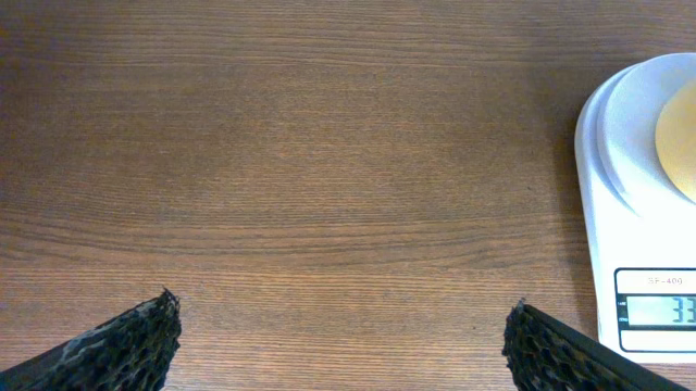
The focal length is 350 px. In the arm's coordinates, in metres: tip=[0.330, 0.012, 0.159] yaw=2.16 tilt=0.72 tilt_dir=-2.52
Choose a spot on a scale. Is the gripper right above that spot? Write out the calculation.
Scale: pixel (638, 207)
Going straight down, the gripper lands at: (354, 302)
Error right in the image ≈ 0.196 m
Error up in the image ≈ 0.064 m
Image right, in the arm's axes = (cos(yaw), sin(yaw)) = (cos(2.16), sin(2.16)) = (-0.556, 0.831)
Image up, in the arm's axes = (-sin(yaw), cos(yaw)) = (-0.831, -0.556)
Move = error right · image right + error up · image up = 0.196 · (-0.556, 0.831) + 0.064 · (-0.831, -0.556) = (-0.162, 0.127) m
Target = tip + move = (0.330, 0.012) + (-0.162, 0.127) = (0.168, 0.139) m
Distance to move = √((-0.162)² + 0.127²) = 0.206 m
Lined up (within 0.02 m)? 0.206 ≥ 0.02, so no
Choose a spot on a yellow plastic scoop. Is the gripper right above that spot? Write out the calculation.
Yellow plastic scoop: pixel (675, 131)
Going straight down, the gripper lands at: (354, 302)
Error right in the image ≈ 0.198 m
Error up in the image ≈ 0.103 m
Image right, in the arm's axes = (cos(yaw), sin(yaw)) = (cos(2.16), sin(2.16)) = (-0.556, 0.831)
Image up, in the arm's axes = (-sin(yaw), cos(yaw)) = (-0.831, -0.556)
Move = error right · image right + error up · image up = 0.198 · (-0.556, 0.831) + 0.103 · (-0.831, -0.556) = (-0.196, 0.107) m
Target = tip + move = (0.330, 0.012) + (-0.196, 0.107) = (0.134, 0.119) m
Distance to move = √((-0.196)² + 0.107²) = 0.223 m
Lined up (within 0.02 m)? 0.223 ≥ 0.02, so no
